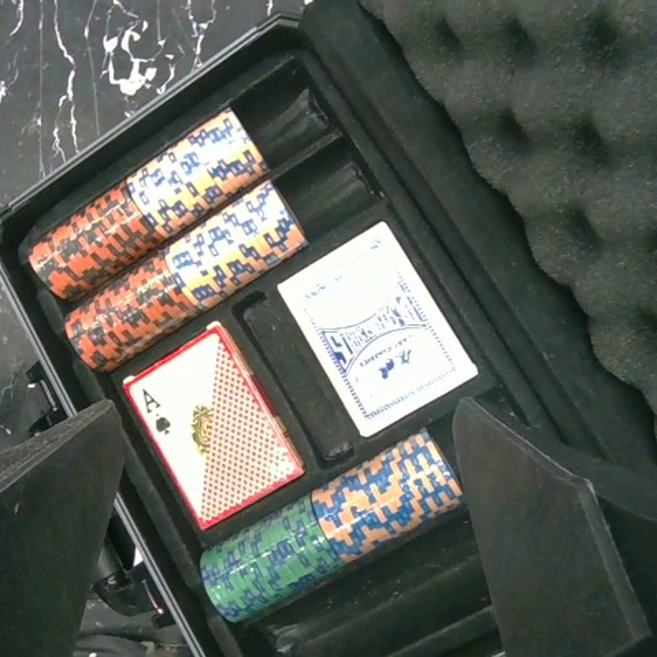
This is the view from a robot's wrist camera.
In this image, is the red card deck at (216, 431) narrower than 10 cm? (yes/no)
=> Yes.
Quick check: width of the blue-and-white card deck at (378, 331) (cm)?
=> 7 cm.
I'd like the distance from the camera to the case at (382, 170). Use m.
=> 0.29 m.
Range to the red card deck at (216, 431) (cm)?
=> 32 cm.
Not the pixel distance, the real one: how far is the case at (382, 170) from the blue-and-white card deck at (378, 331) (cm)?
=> 8 cm.
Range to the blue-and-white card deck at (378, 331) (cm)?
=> 30 cm.
